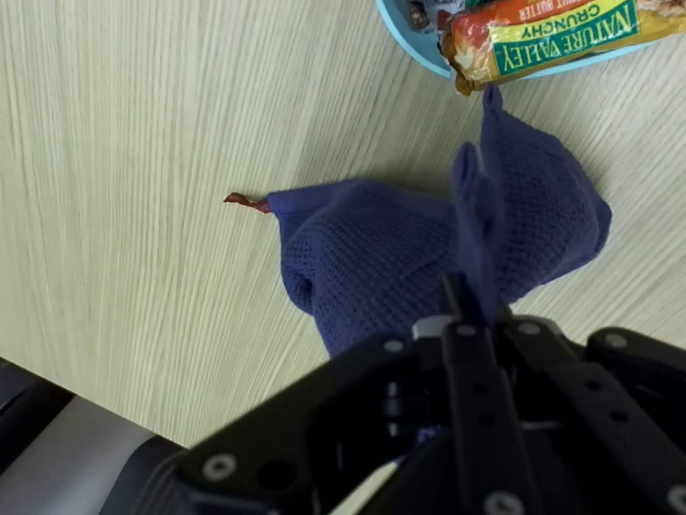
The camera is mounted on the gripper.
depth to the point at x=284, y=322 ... 52.1 centimetres
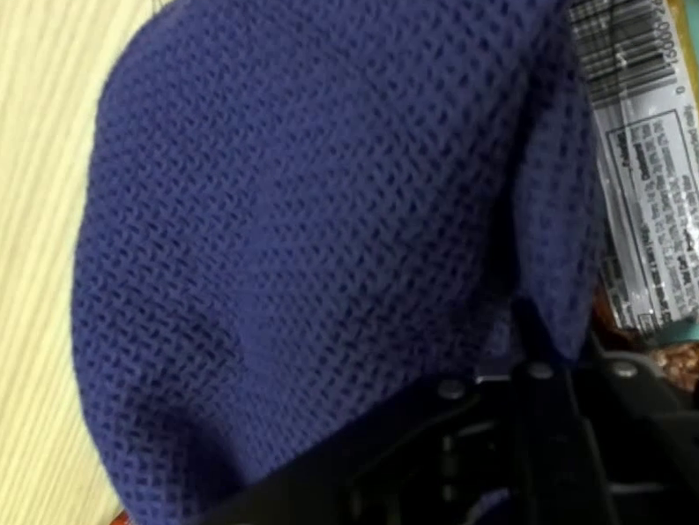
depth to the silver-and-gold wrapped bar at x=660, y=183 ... 15.6 centimetres
